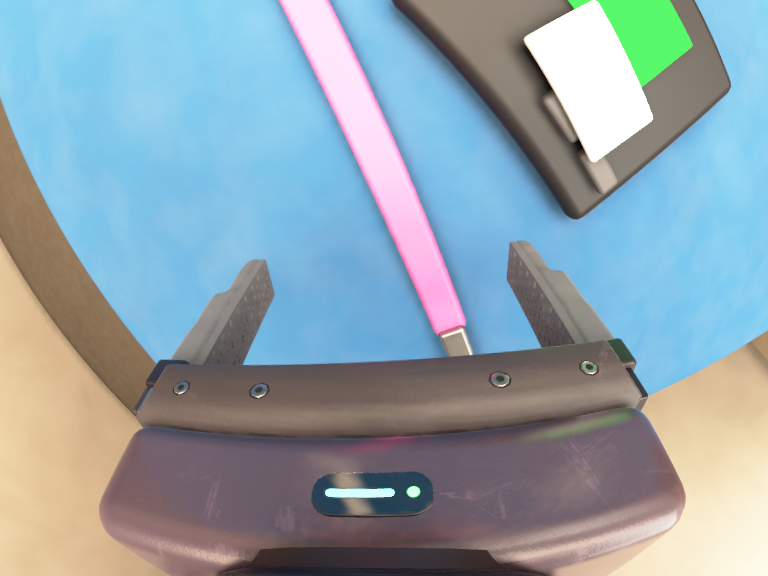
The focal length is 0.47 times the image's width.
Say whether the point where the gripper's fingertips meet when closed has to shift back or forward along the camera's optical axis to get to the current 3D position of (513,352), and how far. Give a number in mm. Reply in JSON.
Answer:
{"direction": "back", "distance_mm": 88}

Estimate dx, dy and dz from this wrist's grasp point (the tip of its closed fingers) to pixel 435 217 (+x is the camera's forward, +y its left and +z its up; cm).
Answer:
(3.9, -2.8, 3.1)

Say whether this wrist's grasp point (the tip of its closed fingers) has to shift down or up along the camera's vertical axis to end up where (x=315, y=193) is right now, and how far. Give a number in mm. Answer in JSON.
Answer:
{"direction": "up", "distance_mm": 44}

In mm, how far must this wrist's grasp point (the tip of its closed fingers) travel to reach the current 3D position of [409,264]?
48

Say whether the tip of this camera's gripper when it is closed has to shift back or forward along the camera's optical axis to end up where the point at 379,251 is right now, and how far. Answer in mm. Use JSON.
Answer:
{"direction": "forward", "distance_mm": 51}

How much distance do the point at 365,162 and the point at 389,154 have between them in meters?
0.013

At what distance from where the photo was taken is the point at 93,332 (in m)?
1.237

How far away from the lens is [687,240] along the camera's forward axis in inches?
7.97

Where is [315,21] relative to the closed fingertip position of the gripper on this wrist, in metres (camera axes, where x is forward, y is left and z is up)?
(-0.024, 0.035, 0.119)

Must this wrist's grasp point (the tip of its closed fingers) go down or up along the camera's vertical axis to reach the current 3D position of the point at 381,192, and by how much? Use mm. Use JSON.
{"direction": "up", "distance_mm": 42}

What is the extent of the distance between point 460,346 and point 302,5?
222mm

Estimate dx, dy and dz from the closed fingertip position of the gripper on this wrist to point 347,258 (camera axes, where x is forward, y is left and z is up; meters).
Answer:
(0.053, 0.024, 0.009)

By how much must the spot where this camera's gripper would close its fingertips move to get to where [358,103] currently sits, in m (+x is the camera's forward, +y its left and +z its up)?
(-0.001, 0.014, 0.082)

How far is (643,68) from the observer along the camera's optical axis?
0.130 m

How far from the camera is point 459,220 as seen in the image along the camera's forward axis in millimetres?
203

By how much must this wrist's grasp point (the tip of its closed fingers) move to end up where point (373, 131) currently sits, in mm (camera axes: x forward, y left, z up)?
(6, 7, 69)

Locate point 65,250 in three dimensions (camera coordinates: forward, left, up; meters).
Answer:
(1.025, 1.243, 0.146)

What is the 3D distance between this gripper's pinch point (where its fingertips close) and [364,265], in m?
0.058

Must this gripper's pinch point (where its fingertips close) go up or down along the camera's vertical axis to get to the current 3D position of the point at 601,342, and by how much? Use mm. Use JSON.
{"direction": "down", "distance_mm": 22}
